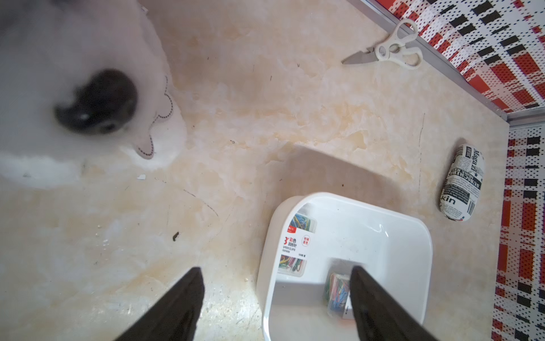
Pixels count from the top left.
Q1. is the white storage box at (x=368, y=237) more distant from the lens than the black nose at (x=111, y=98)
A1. Yes

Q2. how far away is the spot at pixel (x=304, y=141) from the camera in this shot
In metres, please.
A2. 0.269 m

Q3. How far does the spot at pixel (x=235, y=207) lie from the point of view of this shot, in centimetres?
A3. 23.1 cm

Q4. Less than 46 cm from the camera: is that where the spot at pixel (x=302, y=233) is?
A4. Yes

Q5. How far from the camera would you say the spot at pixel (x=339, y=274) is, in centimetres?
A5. 28.2 cm

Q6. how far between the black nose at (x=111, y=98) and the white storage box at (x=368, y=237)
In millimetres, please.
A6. 340 mm

